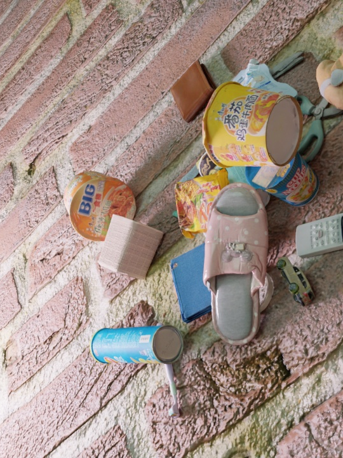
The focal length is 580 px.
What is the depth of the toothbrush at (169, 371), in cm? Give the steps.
Edge pixels: (169, 327), (168, 414)
Actual span across the view ≈ 16.2 cm
Span in pixels = √((169 - 168)² + (414 - 327)²) = 87 px
Distance = focal length · actual span / span in pixels = 580 · 16.2 / 87 = 108.0 cm
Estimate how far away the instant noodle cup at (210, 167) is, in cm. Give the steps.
Edge pixels: (197, 161), (270, 198)
Actual span across the view ≈ 15.1 cm
Span in pixels = √((270 - 197)² + (198 - 161)²) = 82 px
Distance = focal length · actual span / span in pixels = 580 · 15.1 / 82 = 106.8 cm
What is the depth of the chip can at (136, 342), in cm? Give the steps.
Edge pixels: (90, 344), (183, 344)
Actual span across the view ≈ 17.5 cm
Span in pixels = 183 - 90 = 93 px
Distance = focal length · actual span / span in pixels = 580 · 17.5 / 93 = 109.1 cm
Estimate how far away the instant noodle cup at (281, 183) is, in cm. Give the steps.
Edge pixels: (246, 180), (318, 180)
Actual span across the view ≈ 12.3 cm
Span in pixels = 318 - 246 = 72 px
Distance = focal length · actual span / span in pixels = 580 · 12.3 / 72 = 99.1 cm
